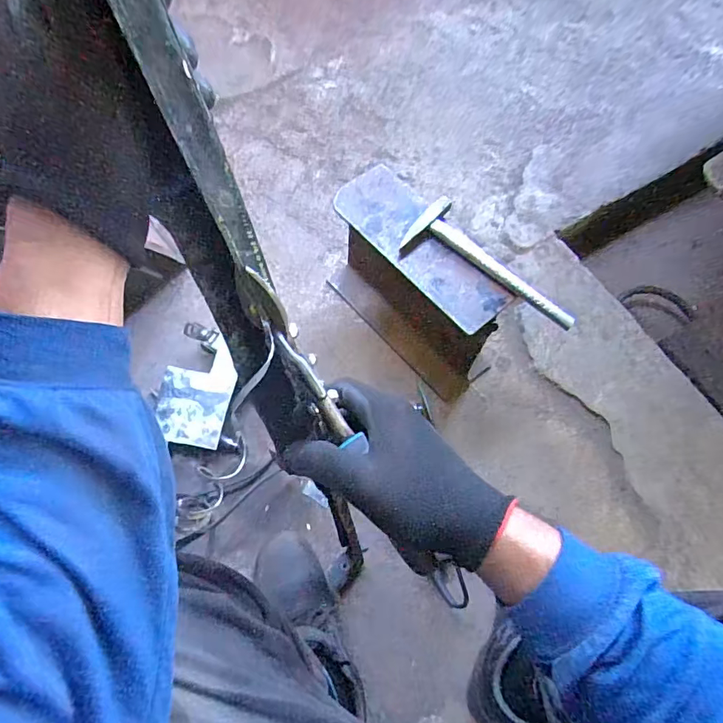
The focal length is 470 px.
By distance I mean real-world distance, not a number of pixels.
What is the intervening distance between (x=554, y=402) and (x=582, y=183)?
0.534 meters

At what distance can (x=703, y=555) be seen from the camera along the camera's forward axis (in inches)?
31.22

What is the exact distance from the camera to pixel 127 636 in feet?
0.816

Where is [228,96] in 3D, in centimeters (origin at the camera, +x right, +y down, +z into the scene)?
(-33.1, -66.1, 116.6)

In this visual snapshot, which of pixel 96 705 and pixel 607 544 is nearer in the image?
pixel 96 705

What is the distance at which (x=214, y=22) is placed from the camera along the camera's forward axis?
4.213 ft

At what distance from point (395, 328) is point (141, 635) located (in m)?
0.739

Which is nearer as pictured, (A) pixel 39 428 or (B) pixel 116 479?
(A) pixel 39 428

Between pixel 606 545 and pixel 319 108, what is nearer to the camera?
pixel 606 545

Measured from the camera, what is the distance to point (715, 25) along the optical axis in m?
1.305

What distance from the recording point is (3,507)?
21.5 centimetres

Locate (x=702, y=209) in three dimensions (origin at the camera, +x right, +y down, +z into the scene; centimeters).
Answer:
(77.1, -34.3, 105.9)

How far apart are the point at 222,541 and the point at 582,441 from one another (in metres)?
0.657

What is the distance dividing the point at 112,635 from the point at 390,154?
1097mm

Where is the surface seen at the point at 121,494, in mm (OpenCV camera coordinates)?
(-125, 70, 245)

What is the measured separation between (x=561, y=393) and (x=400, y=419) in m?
0.676

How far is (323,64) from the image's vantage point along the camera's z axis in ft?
4.049

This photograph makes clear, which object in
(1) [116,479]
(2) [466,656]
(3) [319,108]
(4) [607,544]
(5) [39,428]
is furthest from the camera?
(3) [319,108]

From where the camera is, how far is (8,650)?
211mm

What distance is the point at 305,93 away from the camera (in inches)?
46.98

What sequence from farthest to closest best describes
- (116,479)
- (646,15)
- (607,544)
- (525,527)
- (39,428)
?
1. (646,15)
2. (607,544)
3. (525,527)
4. (116,479)
5. (39,428)

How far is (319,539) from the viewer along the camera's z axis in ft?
2.524

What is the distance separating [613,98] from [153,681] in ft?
4.808
